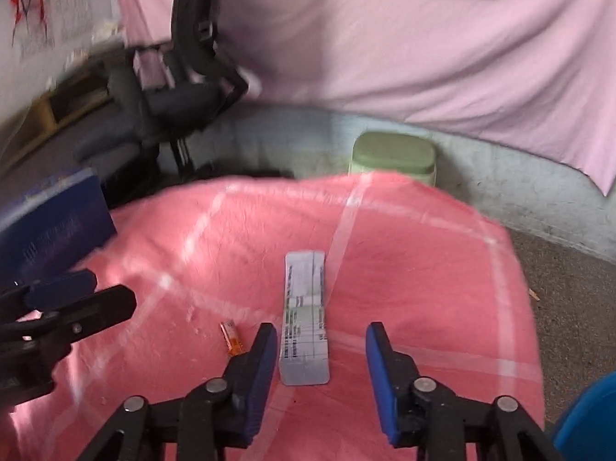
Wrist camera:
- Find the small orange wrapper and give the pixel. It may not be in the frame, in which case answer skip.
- (232, 336)
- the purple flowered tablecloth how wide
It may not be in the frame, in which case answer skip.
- skip
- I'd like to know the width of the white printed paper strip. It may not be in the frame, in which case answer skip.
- Around 21 millimeters.
